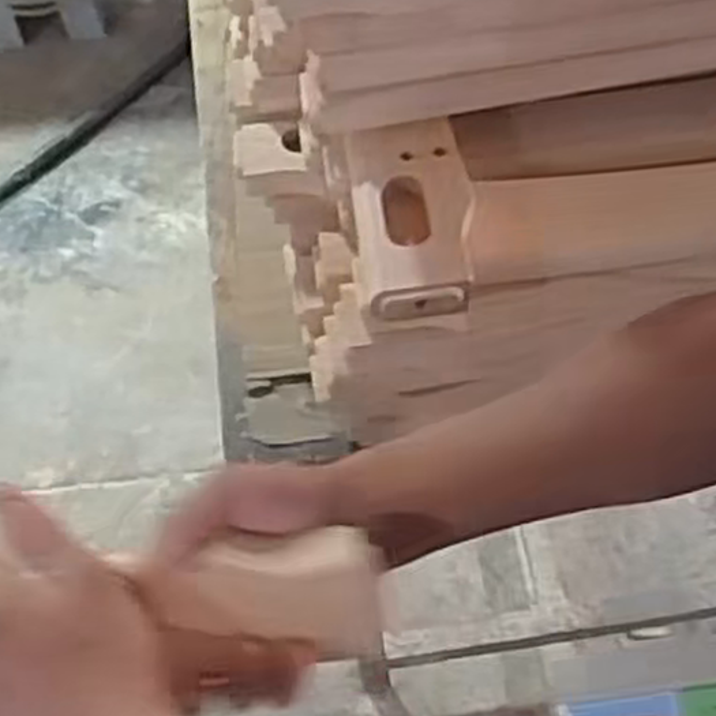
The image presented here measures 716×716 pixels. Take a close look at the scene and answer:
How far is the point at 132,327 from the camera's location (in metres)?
1.91

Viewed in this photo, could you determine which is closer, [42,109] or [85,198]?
[85,198]

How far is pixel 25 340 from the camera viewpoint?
1917 millimetres

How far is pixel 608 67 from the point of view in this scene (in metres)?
0.70

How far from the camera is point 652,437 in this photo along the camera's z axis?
525mm

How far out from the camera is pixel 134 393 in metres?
1.83

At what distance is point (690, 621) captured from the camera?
144.7cm

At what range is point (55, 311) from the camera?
1.95 metres

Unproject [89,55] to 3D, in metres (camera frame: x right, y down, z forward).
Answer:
(-0.572, -0.644, 2.305)

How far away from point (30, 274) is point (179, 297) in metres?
0.32

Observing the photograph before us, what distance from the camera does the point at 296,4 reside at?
2.097 ft

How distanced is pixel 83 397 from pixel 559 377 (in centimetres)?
142.3

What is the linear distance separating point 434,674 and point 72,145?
1262 millimetres

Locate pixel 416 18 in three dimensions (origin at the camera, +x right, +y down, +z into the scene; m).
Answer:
(0.035, -0.205, 0.654)

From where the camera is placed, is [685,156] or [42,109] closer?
[685,156]

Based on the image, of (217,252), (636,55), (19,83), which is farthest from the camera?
(19,83)

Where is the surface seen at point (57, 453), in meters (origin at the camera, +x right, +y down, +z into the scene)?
(-0.493, 0.157, 1.759)

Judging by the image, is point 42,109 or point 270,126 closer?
point 270,126

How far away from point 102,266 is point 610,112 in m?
1.43

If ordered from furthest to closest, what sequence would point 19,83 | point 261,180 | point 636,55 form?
point 19,83 > point 261,180 > point 636,55

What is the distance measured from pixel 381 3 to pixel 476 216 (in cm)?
14.1

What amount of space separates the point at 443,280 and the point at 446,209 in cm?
6.3

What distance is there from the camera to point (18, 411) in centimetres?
181.8
